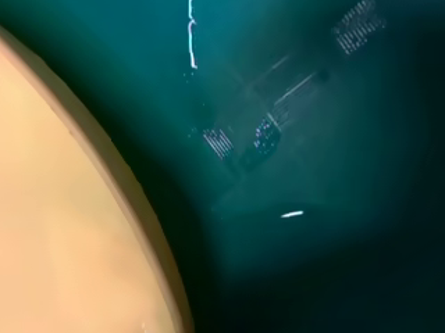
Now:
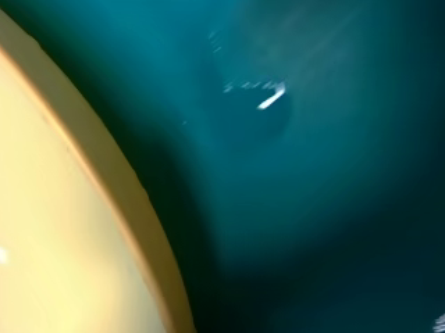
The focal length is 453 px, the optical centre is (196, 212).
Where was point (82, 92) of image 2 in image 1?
[146, 181]
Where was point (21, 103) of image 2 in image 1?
[88, 183]
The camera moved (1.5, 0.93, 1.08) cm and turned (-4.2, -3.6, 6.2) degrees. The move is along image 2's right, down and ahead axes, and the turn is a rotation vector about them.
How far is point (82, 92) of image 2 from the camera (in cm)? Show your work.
Same point in image 1: (146, 181)
Lens distortion: small
With the camera's turn undone = (146, 181) rotated by (4.2, 3.6, -6.2) degrees = (169, 152)
Shift in x = 169 - 82 = 87 px
Pixels from centre = 169 - 196 = -27 px
Depth = (focal length × move right - pixels from centre × move ahead) / shift = (453 × 1.5 - (-27) × 1.08) / 87 = (679.5 - (-29.16)) / 87 = 708.66 / 87 = 8.1 cm
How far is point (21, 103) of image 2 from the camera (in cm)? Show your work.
Same point in image 1: (88, 183)
Lens distortion: small
With the camera's turn undone = (88, 183) rotated by (4.2, 3.6, -6.2) degrees = (113, 160)
Shift in x = 113 - 21 = 92 px
Pixels from centre = 113 - 196 = -83 px
Depth = (focal length × move right - pixels from centre × move ahead) / shift = (453 × 1.5 - (-83) × 1.08) / 92 = (679.5 - (-89.64)) / 92 = 769.14 / 92 = 8.4 cm
